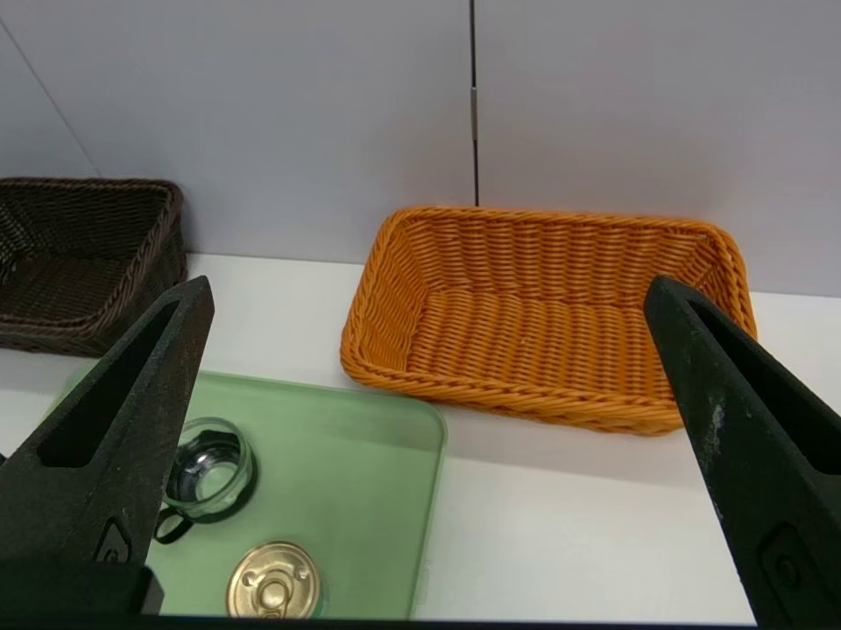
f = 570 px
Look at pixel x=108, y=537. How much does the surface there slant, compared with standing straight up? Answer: 9 deg
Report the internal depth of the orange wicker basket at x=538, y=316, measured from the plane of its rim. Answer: 0.079 metres
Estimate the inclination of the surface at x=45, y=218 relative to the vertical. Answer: 5 deg
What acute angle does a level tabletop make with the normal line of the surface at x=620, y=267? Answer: 17 deg
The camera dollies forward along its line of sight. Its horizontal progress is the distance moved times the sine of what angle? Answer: 41 deg
